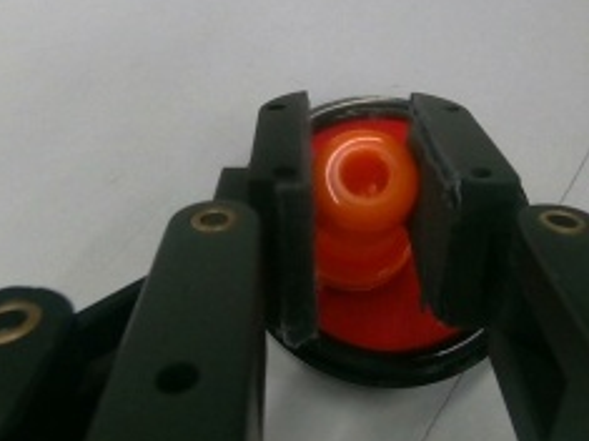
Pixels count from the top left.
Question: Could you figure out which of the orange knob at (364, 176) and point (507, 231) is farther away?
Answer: the orange knob at (364, 176)

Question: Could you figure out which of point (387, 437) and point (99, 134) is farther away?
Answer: point (99, 134)

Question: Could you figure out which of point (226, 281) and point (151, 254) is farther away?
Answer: point (151, 254)

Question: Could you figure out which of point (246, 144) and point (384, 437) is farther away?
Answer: point (246, 144)

